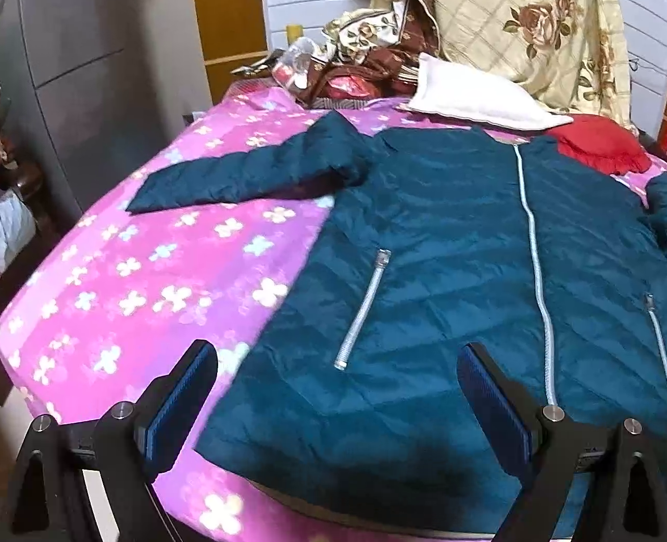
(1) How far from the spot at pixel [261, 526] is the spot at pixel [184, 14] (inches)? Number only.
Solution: 67.8
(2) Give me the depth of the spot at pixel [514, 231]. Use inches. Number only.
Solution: 13.8
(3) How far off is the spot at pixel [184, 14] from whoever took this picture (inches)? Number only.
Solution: 39.5
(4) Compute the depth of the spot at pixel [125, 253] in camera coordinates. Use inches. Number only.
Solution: 16.2
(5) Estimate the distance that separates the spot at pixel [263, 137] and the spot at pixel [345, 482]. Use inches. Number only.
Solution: 26.6
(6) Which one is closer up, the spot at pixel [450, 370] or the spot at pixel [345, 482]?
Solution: spot at pixel [345, 482]
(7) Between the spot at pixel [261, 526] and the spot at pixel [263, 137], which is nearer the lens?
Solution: spot at pixel [261, 526]
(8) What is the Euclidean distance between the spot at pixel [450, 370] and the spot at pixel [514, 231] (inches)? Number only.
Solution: 8.6
